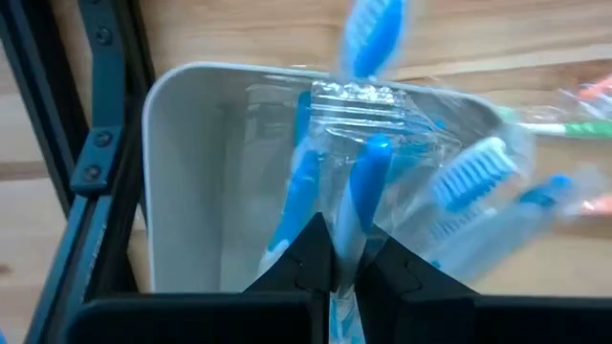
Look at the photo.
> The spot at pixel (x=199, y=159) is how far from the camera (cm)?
16.3 cm.
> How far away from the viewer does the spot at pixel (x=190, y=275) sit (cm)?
17.0 cm.
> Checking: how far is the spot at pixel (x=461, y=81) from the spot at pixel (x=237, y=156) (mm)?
143 mm.
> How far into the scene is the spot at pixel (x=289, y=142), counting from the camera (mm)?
194 mm.
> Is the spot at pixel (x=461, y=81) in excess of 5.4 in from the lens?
Yes.
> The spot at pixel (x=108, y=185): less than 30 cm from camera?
Yes.
